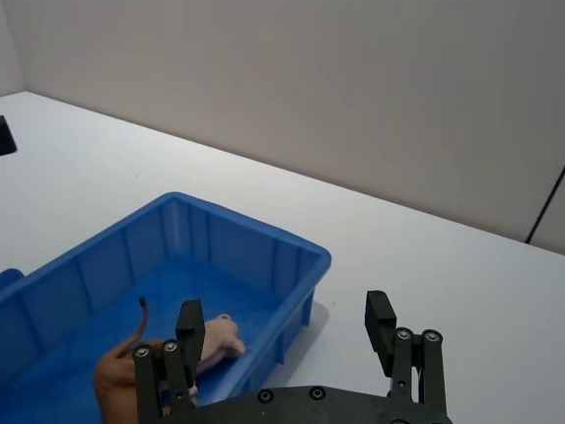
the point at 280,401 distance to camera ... 110mm.
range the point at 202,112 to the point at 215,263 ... 327mm.
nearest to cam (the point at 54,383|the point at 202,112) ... The point at 54,383.
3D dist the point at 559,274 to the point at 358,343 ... 266mm.
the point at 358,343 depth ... 336mm.
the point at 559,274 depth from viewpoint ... 436mm.
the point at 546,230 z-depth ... 475mm.
